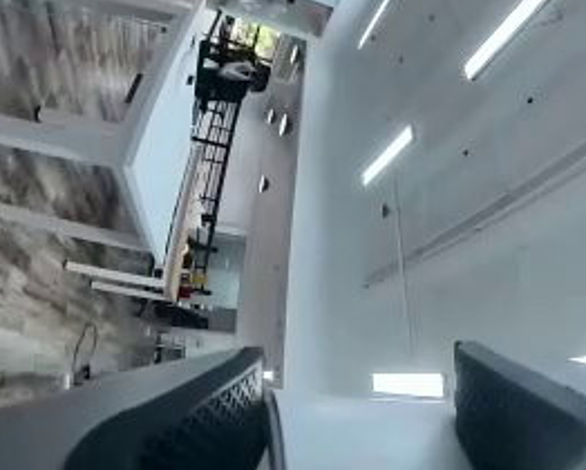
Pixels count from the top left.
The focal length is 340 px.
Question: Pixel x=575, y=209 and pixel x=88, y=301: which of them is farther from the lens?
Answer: pixel x=88, y=301

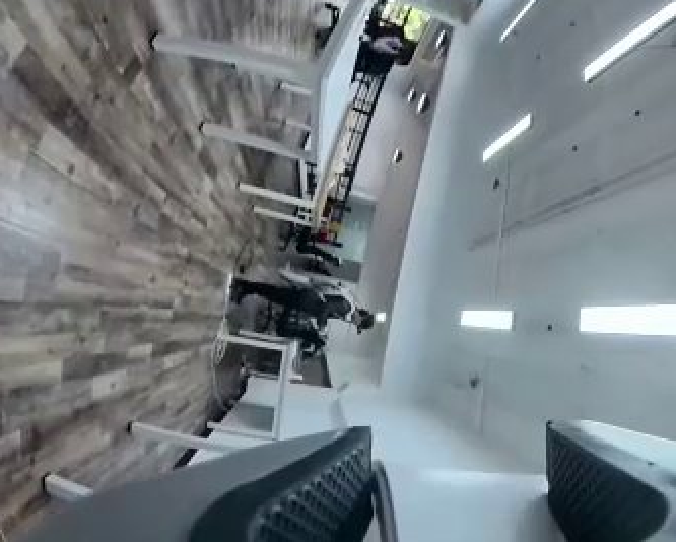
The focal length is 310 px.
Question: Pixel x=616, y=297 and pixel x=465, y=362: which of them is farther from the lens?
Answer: pixel x=465, y=362

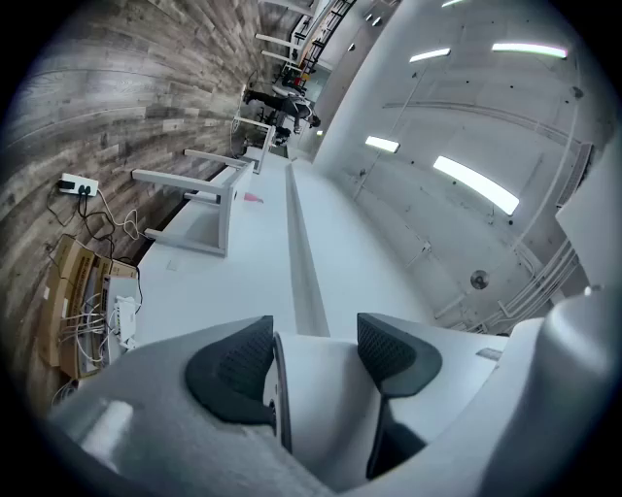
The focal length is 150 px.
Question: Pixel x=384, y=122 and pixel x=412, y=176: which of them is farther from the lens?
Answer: pixel x=384, y=122

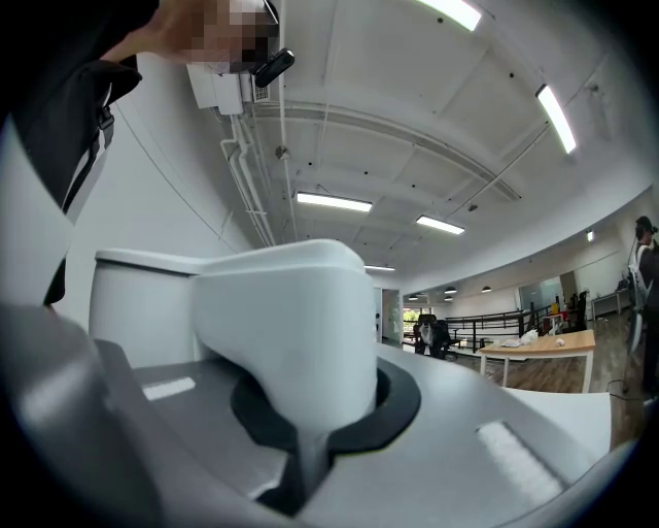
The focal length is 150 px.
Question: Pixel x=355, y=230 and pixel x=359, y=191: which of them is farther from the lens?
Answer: pixel x=355, y=230

